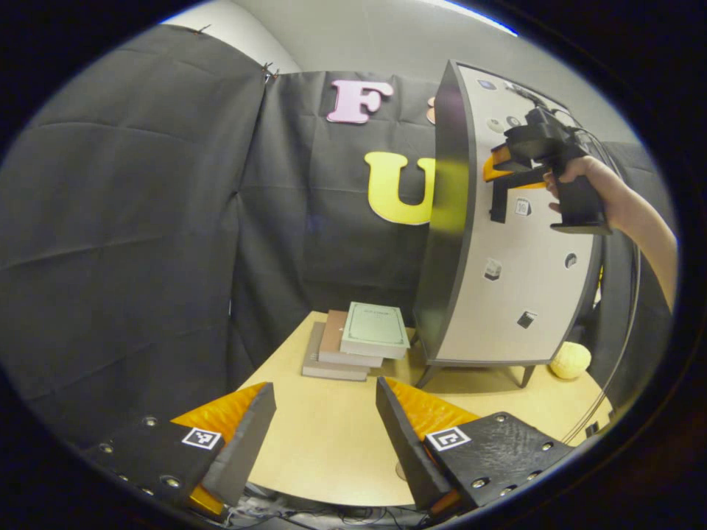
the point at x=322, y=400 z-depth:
18.9 inches.
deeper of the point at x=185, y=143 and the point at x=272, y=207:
The point at x=272, y=207.
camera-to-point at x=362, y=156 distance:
35.2 inches.
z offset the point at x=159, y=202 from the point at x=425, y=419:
17.2 inches.
